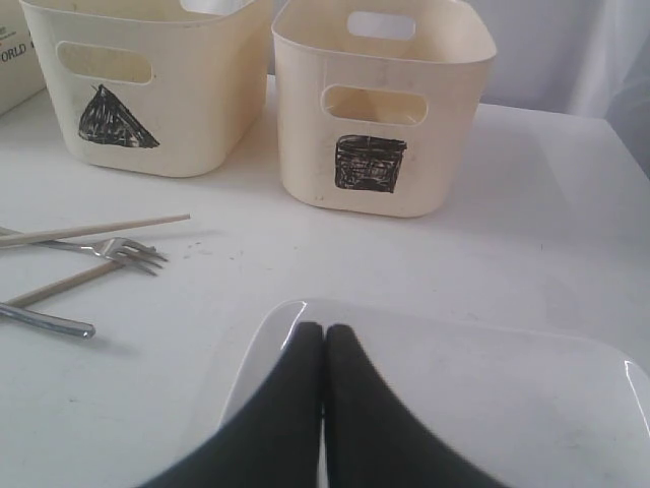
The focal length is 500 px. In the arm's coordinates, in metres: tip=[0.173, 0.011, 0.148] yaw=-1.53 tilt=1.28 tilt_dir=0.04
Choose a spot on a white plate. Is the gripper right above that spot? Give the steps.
White plate: pixel (544, 409)
Where the gripper would land: below the image
Error right in the image ≈ 0.140 m
Error up in the image ≈ 0.098 m
Image right, in the arm's axes = (cos(yaw), sin(yaw)) = (cos(-1.53), sin(-1.53)) = (0.041, -0.999)
Image up, in the arm's axes = (-sin(yaw), cos(yaw)) = (0.999, 0.041)
Move = error right * image right + error up * image up = 0.140 * (0.041, -0.999) + 0.098 * (0.999, 0.041) = (0.104, -0.136) m
Target = tip + move = (0.173, 0.011) + (0.104, -0.136) = (0.277, -0.125) m
Distance to move = sqrt(0.104^2 + (-0.136)^2) = 0.171 m
Lined up (within 0.02 m)? 0.171 >= 0.02, so no
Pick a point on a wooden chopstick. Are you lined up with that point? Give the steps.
Wooden chopstick: pixel (16, 239)
Where the gripper would land: below the image
Error right in the image ≈ -0.237 m
Error up in the image ≈ 0.234 m
Image right, in the arm's axes = (cos(yaw), sin(yaw)) = (cos(-1.53), sin(-1.53)) = (0.041, -0.999)
Image up, in the arm's axes = (-sin(yaw), cos(yaw)) = (0.999, 0.041)
Move = error right * image right + error up * image up = -0.237 * (0.041, -0.999) + 0.234 * (0.999, 0.041) = (0.224, 0.246) m
Target = tip + move = (0.173, 0.011) + (0.224, 0.246) = (0.397, 0.257) m
Distance to move = sqrt(0.224^2 + 0.246^2) = 0.333 m
Lined up (within 0.02 m)? 0.333 >= 0.02, so no
